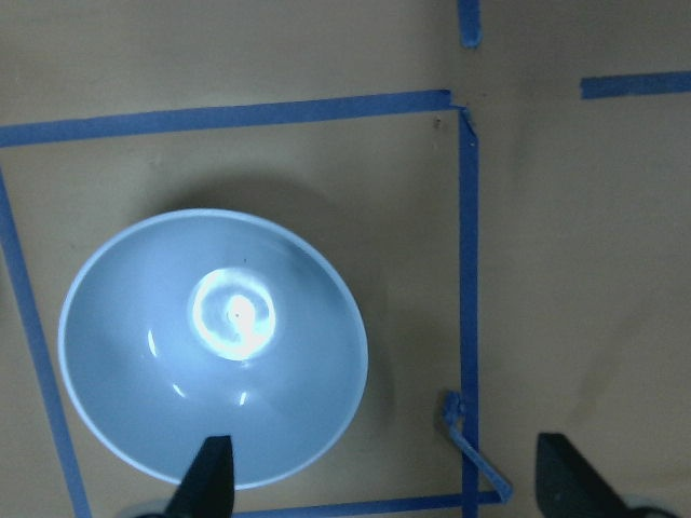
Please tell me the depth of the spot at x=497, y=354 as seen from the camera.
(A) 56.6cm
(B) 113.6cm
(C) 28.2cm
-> (C) 28.2cm
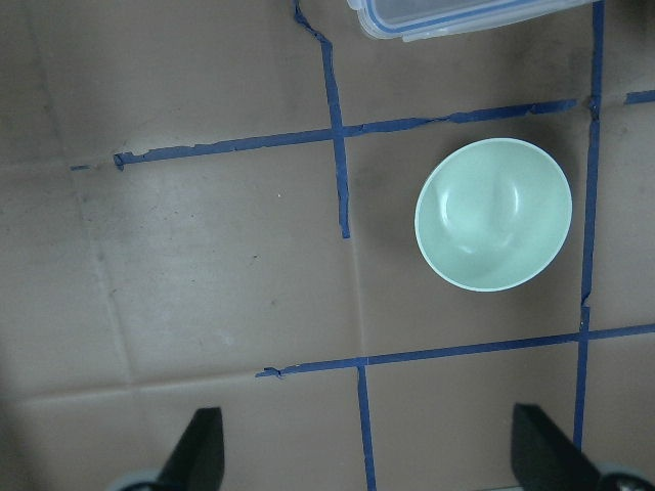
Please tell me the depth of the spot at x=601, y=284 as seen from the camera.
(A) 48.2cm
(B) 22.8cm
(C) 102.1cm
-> (A) 48.2cm
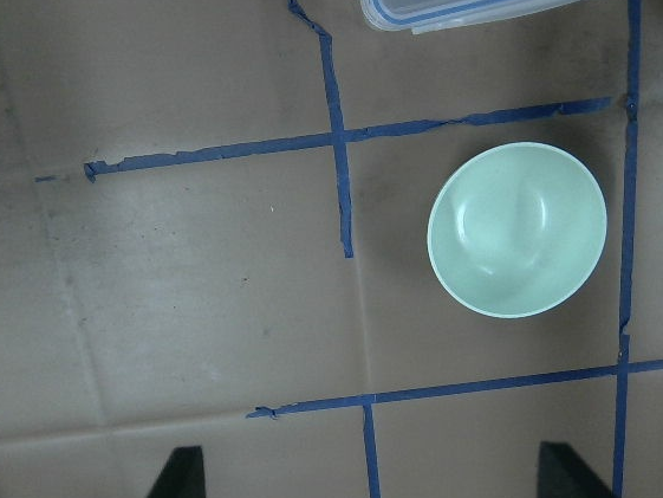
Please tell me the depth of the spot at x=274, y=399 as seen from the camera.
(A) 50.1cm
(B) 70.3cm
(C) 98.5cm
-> (A) 50.1cm
